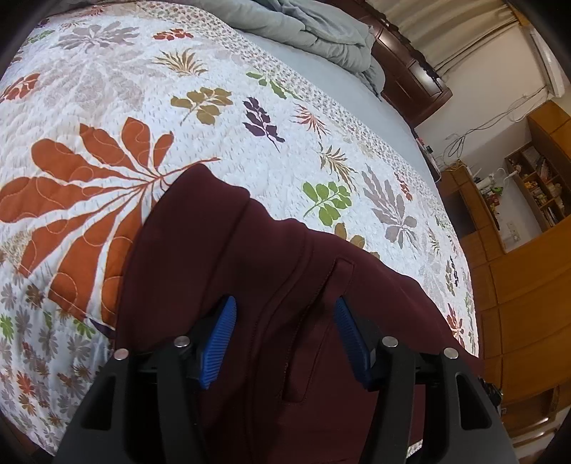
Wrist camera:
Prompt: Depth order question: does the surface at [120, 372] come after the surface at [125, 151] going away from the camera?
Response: no

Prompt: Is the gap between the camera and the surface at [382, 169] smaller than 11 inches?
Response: no

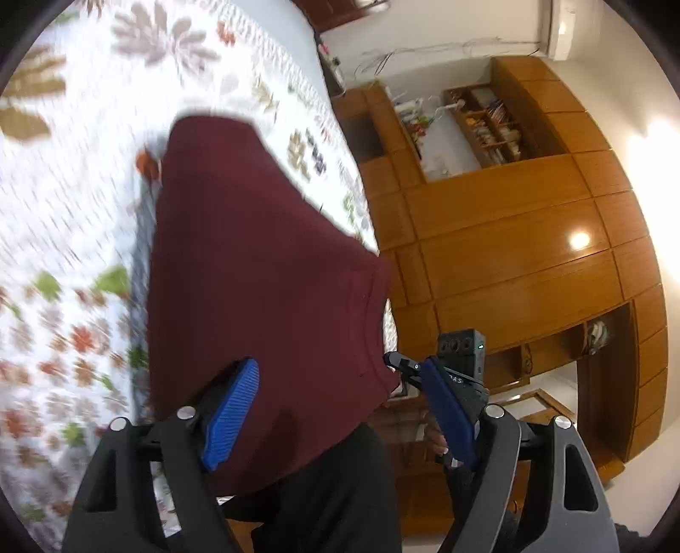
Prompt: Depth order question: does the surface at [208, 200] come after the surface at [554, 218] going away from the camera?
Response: no

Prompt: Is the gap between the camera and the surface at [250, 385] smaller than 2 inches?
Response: no

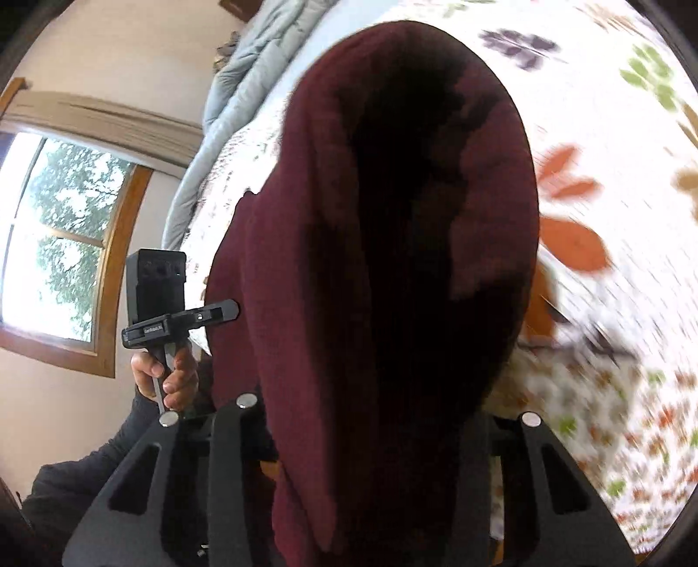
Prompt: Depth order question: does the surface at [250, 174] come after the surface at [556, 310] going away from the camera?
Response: yes

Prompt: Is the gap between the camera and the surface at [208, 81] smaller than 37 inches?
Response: no

